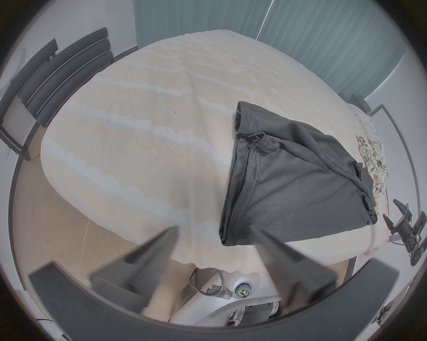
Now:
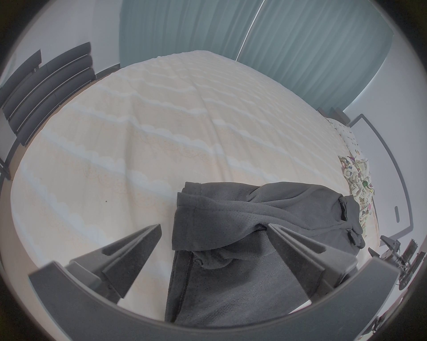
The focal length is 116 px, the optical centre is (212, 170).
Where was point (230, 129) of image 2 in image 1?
[262, 85]
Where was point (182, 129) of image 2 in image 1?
[227, 79]
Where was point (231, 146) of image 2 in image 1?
[265, 95]
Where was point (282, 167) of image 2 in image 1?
[305, 119]
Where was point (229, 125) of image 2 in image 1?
[261, 83]
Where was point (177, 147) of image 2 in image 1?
[226, 88]
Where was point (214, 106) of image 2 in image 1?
[247, 70]
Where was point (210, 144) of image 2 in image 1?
[250, 91]
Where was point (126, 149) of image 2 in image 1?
[187, 85]
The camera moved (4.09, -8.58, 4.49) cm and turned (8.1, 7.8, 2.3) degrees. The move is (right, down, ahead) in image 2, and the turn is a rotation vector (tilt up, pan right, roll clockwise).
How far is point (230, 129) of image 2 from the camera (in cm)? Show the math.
Same point in image 1: (262, 85)
Lens distortion: too large to triangulate
Estimated depth ~ 20.1 cm
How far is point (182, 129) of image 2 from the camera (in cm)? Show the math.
Same point in image 1: (227, 79)
Lens distortion: too large to triangulate
Estimated depth ~ 16.9 cm
